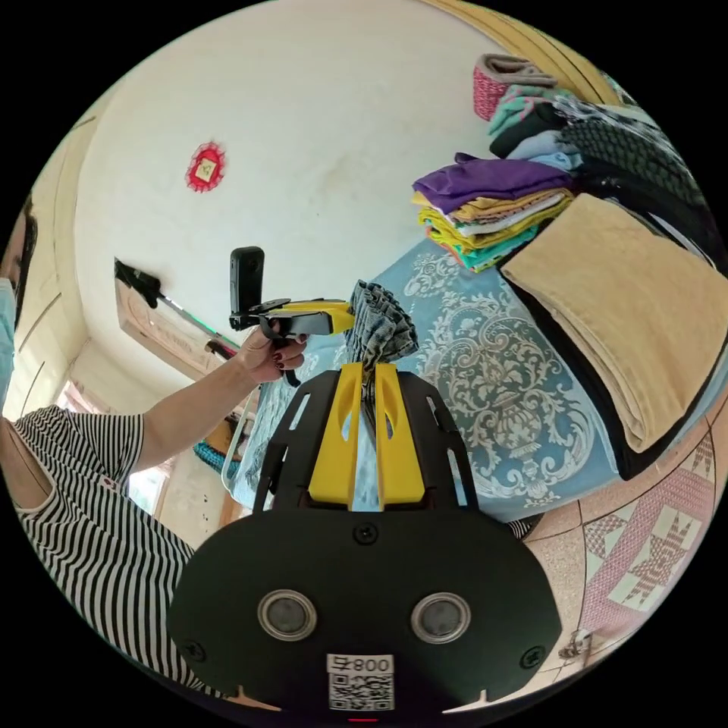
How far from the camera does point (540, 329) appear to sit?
0.837ft

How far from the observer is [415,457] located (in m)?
0.07

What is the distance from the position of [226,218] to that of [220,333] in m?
0.94

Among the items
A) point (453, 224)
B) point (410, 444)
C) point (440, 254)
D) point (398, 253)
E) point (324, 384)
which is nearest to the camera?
point (410, 444)

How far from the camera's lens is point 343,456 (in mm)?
71

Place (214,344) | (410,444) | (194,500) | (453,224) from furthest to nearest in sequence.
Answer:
(194,500) > (214,344) > (453,224) > (410,444)

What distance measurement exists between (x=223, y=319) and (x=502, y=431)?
1.72 m

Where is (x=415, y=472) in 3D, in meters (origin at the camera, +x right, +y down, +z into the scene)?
(0.016, 0.034, 0.066)

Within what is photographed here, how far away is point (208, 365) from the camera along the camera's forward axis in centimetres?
186.7

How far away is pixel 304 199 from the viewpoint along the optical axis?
2.491 ft

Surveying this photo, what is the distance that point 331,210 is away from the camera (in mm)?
801

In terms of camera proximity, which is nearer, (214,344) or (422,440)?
(422,440)

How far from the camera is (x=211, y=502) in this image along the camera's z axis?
2.34 m

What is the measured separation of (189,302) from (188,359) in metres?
1.00

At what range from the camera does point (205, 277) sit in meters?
1.06

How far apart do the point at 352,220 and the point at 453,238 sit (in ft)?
2.01

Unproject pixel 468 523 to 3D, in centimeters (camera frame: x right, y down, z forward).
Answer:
(2.7, 4.1, 4.5)

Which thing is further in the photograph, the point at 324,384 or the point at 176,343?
the point at 176,343

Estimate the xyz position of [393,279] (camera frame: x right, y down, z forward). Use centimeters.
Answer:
(10.8, -38.8, 86.2)

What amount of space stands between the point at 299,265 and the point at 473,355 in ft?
3.25

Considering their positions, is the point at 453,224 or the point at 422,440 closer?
the point at 422,440

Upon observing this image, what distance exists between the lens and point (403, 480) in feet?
0.21

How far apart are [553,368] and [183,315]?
210.4cm
